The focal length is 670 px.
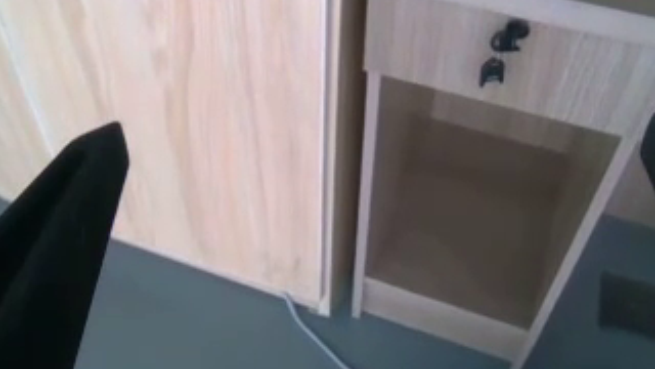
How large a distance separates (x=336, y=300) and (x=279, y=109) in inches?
15.70

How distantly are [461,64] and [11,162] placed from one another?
0.697 m

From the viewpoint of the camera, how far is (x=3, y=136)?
0.934 m

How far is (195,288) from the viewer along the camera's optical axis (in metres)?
1.072

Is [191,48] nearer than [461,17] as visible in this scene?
No

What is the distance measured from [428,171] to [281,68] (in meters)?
0.445

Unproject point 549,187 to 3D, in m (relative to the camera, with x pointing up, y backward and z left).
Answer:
(-0.005, -1.043, -0.341)

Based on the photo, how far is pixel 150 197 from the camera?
0.917 meters

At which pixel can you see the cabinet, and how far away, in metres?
[195, 15], 0.654 metres

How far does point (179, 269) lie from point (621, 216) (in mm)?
753

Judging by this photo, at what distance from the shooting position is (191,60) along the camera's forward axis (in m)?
0.700

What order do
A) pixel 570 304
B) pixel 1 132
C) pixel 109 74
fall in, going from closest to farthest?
pixel 109 74 → pixel 1 132 → pixel 570 304

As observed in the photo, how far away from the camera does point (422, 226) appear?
3.323 feet

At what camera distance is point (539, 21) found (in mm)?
541

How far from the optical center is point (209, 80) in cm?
71.5

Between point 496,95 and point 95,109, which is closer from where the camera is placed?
point 496,95

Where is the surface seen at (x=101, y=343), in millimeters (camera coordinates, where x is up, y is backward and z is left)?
(-240, -1013, 343)

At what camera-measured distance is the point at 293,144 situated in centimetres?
74.2
